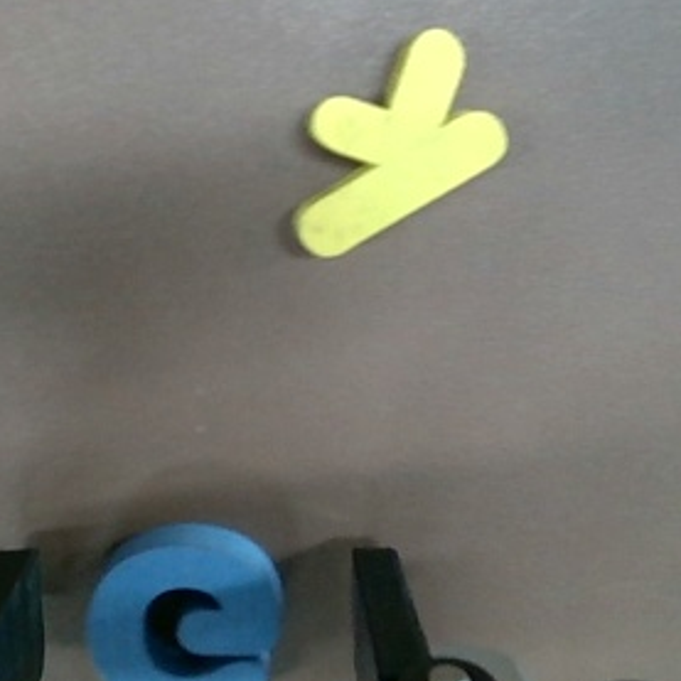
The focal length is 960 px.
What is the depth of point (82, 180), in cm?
14.7
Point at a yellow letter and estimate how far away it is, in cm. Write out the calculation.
Position in the image: (399, 141)
Endpoints: (353, 97), (418, 209)
Apparent size = sqrt((418 - 353)^2 + (209 - 97)^2) = 129 px
Physical size ≈ 1.9 cm
Distance = focal length * physical size / apparent size = 960 * 1.9 / 129 = 14.1 cm
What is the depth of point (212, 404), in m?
0.153
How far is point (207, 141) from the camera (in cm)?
14.6
